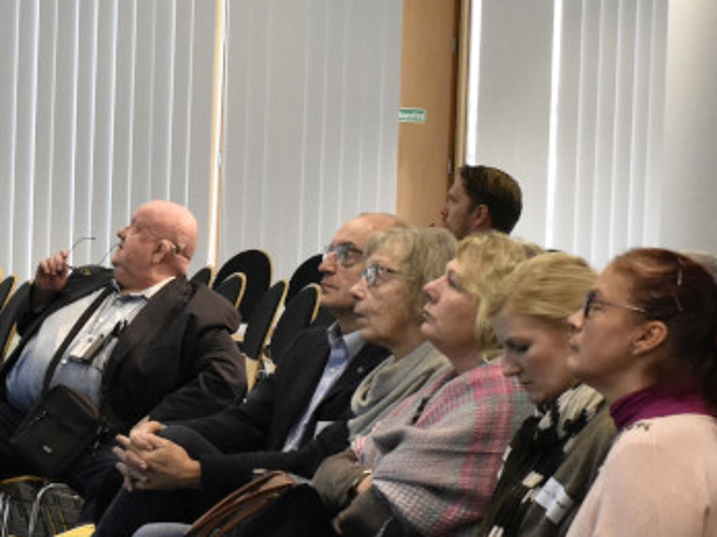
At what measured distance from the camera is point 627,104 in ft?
44.9

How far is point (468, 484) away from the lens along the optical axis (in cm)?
358

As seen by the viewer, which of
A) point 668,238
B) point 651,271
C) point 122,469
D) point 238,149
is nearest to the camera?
point 651,271

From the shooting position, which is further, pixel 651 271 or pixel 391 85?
pixel 391 85

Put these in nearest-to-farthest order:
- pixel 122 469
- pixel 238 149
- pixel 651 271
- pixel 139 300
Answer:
pixel 651 271
pixel 122 469
pixel 139 300
pixel 238 149

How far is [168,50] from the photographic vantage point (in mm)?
12825

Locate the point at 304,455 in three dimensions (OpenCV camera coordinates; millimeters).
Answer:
(-108, 374, 4537)

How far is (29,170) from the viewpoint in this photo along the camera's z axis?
1269 centimetres

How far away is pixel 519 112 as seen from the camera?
13517mm

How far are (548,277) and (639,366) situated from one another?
14.8 inches

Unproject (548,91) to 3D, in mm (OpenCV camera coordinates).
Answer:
(1112, -1041, 13559)

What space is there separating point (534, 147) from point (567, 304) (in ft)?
34.0

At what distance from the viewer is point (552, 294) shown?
3.24 metres

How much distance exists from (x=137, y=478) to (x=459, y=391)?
1.05m

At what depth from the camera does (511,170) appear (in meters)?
13.4

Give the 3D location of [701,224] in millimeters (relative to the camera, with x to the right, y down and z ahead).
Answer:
(1260, -163, 8545)

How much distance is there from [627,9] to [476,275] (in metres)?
9.90

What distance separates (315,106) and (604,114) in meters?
1.81

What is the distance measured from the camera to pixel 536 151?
44.5ft

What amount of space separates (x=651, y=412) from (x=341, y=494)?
1012 millimetres

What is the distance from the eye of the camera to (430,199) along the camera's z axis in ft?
44.4

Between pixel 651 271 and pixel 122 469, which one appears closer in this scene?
pixel 651 271

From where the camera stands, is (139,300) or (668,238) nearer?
(139,300)
